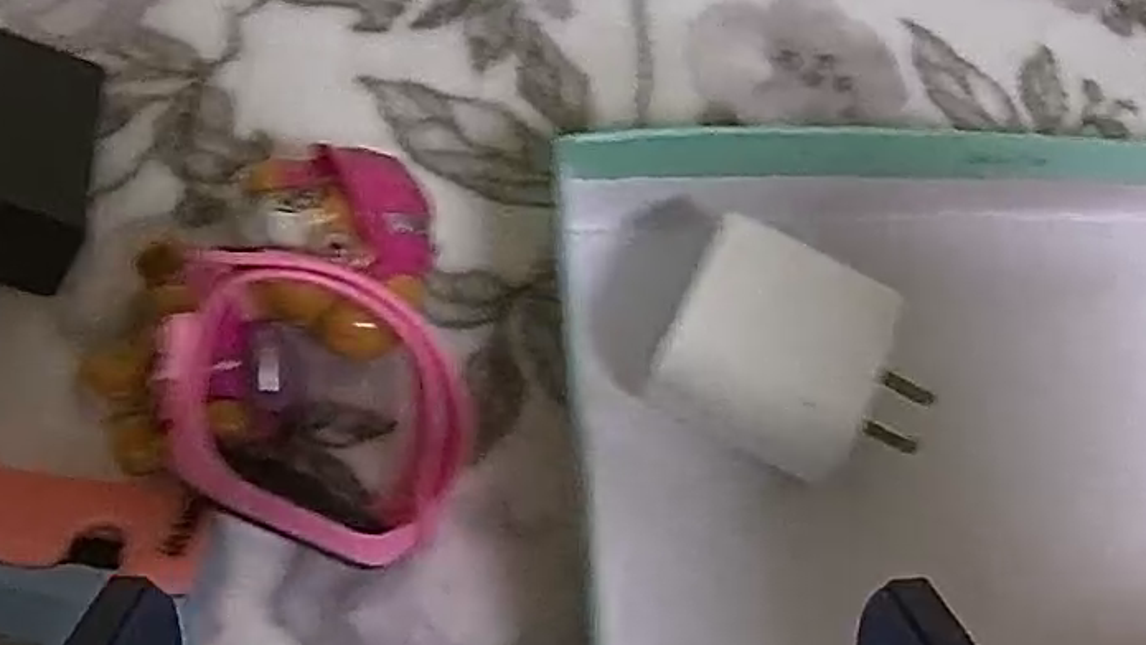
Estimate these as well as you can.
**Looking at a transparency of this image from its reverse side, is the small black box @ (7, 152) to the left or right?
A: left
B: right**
B

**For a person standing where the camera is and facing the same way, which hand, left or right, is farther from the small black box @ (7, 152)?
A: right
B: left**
A

